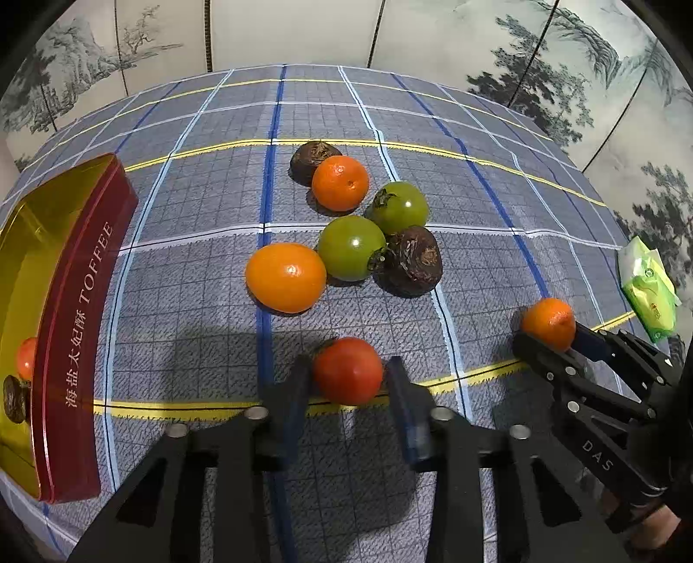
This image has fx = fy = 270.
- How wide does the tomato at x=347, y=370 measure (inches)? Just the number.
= 1.1
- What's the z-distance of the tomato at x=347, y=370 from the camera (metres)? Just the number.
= 0.103
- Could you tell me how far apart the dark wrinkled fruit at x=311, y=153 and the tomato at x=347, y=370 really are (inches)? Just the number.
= 5.9
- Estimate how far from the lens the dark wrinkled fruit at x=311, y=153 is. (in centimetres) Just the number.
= 17.1
